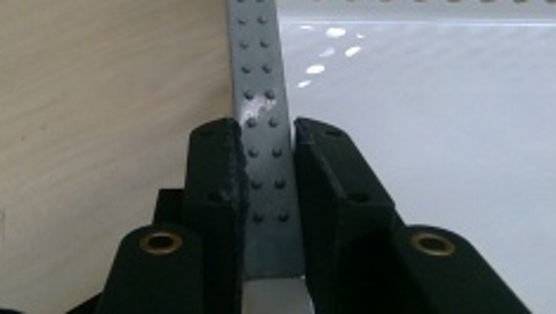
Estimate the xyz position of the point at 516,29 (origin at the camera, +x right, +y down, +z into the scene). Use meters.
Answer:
(0.099, -0.054, 0.224)

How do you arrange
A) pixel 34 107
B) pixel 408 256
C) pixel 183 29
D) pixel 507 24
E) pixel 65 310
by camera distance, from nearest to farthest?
pixel 408 256
pixel 65 310
pixel 34 107
pixel 183 29
pixel 507 24

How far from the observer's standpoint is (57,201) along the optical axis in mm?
164

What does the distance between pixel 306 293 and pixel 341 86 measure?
12.4 cm

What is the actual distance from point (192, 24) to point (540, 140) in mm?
139

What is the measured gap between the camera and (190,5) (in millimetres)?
205

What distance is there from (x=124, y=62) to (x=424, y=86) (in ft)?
0.381

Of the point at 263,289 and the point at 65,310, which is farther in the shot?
the point at 65,310

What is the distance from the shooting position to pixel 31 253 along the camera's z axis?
15.6 centimetres

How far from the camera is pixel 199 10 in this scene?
0.205m

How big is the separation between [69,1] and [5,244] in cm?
10.0

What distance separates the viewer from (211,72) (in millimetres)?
193

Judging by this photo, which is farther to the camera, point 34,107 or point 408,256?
point 34,107

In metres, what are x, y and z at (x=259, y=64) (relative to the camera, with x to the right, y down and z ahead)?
(-0.004, -0.020, 0.109)

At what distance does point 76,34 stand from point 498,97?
0.543 ft

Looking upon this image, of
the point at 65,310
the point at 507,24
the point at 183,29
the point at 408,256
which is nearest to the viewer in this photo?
the point at 408,256

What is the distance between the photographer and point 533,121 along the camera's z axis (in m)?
0.205

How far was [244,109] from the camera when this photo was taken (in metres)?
0.101

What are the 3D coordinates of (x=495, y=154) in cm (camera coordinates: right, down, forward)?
(7.8, -0.1, 19.7)

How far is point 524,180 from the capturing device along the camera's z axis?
19.4 centimetres

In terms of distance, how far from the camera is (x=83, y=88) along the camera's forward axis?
182 millimetres

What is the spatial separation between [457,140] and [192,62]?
10.3 centimetres

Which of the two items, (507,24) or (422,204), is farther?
(507,24)
